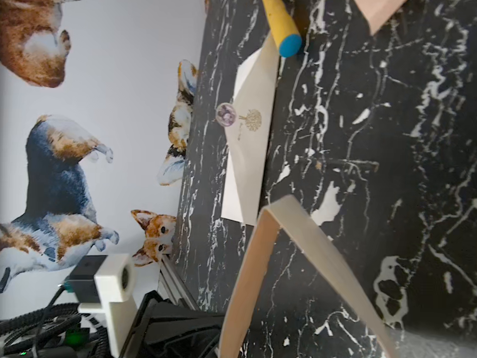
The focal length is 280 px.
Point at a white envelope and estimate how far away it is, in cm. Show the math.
Position in the image: (257, 72)
Endpoints: (231, 125), (269, 130)
Span in the image = sqrt((269 - 231)^2 + (130 - 125)^2) = 38 px
Physical span ≈ 4.7 cm
Distance from the camera = focal length * physical span / span in the image = 280 * 4.7 / 38 = 34.6 cm
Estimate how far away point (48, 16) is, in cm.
56.1
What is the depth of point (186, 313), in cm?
26.4
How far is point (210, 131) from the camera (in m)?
0.529
